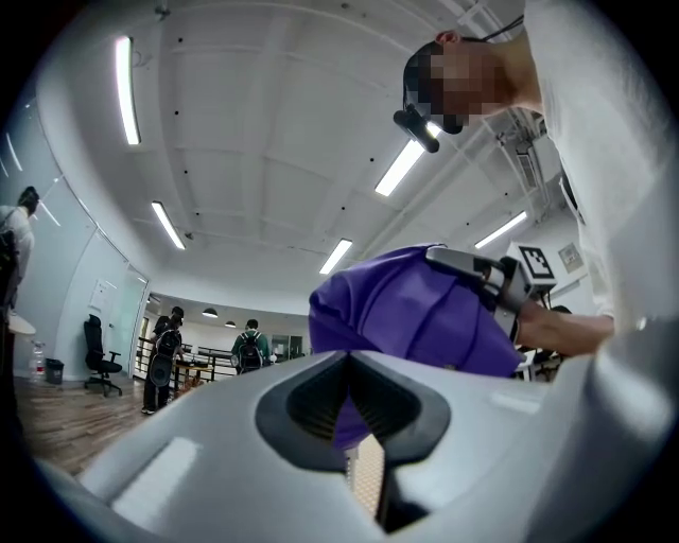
Euclidean distance point (x=273, y=254) to point (x=270, y=174) (metres): 2.27
Euclidean distance point (x=209, y=309) to point (x=396, y=288) (metres): 5.72
Euclidean distance point (x=302, y=293) to point (x=215, y=280) (metres): 2.23
point (x=209, y=309) distance from viewpoint (metres): 3.99
camera depth of point (x=302, y=293) (metres): 4.14
distant one of point (x=396, y=288), point (x=215, y=280): point (x=215, y=280)
